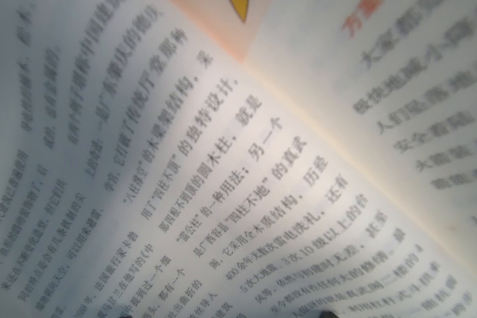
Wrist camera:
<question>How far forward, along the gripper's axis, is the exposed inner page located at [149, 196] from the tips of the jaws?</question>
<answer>0.008 meters.</answer>
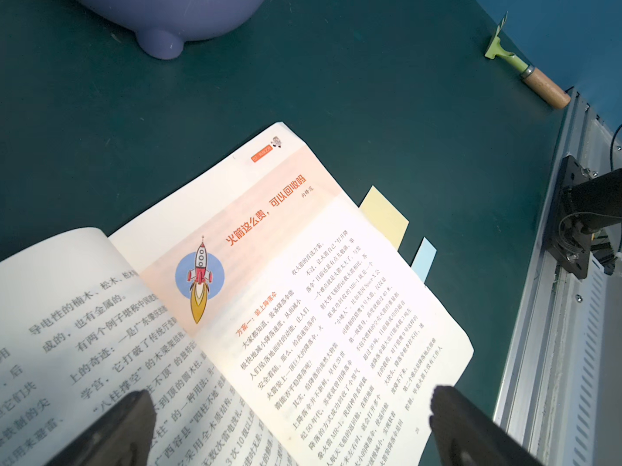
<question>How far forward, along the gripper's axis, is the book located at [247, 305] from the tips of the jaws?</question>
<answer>0.084 meters.</answer>
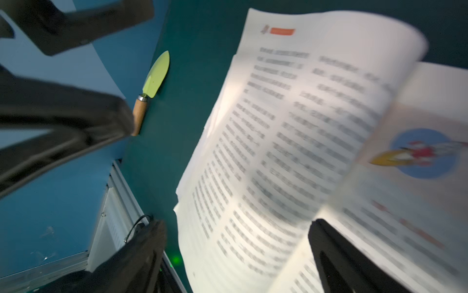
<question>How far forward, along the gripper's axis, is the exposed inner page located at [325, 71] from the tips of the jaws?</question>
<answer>0.083 meters.</answer>
